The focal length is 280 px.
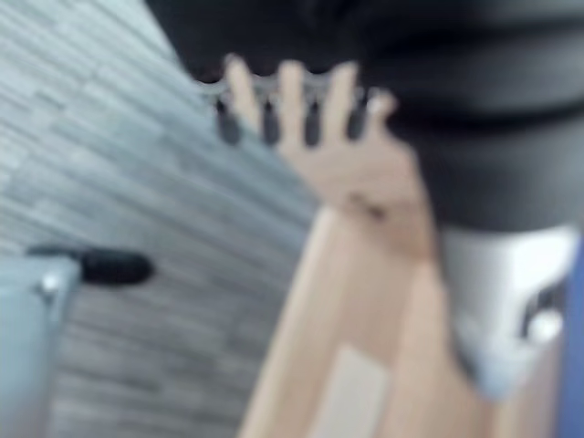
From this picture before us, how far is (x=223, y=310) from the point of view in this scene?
541mm

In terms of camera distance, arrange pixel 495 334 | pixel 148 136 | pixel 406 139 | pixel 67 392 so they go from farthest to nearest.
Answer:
pixel 148 136
pixel 67 392
pixel 495 334
pixel 406 139

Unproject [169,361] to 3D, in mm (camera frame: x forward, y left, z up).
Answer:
(492, 222, -217)

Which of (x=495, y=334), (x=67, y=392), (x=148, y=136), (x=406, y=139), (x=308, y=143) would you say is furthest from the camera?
(x=148, y=136)

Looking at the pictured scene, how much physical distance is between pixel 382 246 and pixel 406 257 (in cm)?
7.2

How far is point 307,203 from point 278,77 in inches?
22.29

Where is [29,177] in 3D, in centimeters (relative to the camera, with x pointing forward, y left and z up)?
(42.7, 40.2, 8.7)

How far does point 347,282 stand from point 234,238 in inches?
10.09

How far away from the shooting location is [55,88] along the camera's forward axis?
0.46 m

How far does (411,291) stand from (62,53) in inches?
32.55

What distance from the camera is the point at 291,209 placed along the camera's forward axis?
25.61 inches

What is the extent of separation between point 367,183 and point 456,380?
1.381ft

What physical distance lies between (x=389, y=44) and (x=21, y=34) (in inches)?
25.97

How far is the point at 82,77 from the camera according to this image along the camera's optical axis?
0.48 meters

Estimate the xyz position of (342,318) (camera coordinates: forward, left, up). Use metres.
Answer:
(0.590, -0.091, -0.173)

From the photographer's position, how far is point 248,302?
0.57 metres

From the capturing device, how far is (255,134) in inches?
24.99

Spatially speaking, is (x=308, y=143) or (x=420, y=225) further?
(x=420, y=225)

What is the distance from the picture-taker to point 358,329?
599 mm

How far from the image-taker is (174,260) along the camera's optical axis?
0.52m

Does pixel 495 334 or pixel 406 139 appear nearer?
pixel 406 139

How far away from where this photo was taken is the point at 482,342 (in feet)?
0.36

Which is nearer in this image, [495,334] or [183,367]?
[495,334]
